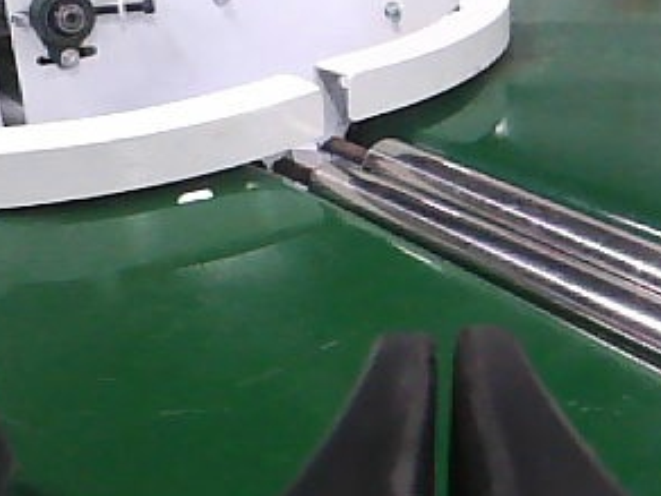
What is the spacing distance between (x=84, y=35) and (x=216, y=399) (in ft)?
2.44

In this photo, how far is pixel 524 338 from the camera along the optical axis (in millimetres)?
473

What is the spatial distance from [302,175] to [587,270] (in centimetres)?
20.6

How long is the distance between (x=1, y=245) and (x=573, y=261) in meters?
0.29

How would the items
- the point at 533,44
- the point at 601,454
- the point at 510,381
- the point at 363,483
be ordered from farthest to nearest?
the point at 533,44 > the point at 601,454 > the point at 510,381 > the point at 363,483

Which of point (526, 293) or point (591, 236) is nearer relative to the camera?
point (526, 293)

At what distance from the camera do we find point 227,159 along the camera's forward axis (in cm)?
64.1

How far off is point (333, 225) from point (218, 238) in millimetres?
59

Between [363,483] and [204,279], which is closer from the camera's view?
[363,483]

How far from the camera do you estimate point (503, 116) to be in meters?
0.72

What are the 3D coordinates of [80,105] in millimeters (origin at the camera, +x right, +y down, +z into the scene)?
(-251, -145, 1157)

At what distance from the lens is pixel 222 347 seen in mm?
486

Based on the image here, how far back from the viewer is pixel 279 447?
421mm

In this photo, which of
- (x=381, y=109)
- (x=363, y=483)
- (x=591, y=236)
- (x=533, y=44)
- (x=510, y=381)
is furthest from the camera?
(x=533, y=44)

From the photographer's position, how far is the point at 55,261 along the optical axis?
56.7cm

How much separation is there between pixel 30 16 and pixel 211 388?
0.74m

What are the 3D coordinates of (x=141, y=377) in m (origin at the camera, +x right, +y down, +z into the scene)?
(-0.075, 0.051, 0.469)

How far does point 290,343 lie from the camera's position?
1.586 feet

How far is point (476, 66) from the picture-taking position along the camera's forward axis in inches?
30.23

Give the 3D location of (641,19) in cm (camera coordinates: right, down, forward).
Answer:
(26.3, -19.3, 91.7)

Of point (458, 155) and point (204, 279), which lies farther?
point (458, 155)

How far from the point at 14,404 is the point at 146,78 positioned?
0.74 meters

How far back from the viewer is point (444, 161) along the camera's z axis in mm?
655
